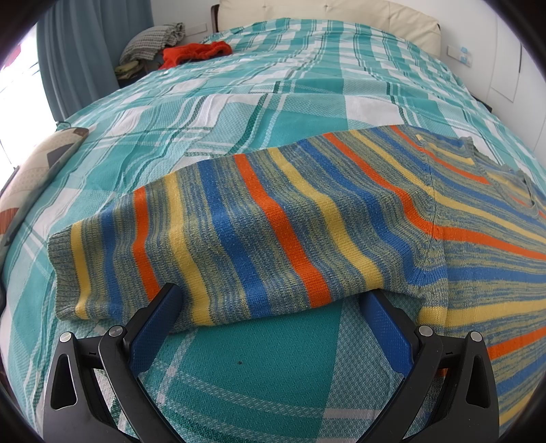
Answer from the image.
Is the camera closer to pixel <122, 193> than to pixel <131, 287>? No
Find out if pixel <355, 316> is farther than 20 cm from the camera No
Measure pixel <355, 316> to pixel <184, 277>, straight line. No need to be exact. 8 cm
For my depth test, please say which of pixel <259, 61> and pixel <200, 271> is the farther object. Pixel <259, 61>
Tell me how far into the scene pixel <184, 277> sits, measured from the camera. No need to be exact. 10 cm
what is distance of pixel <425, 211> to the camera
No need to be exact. 11 cm
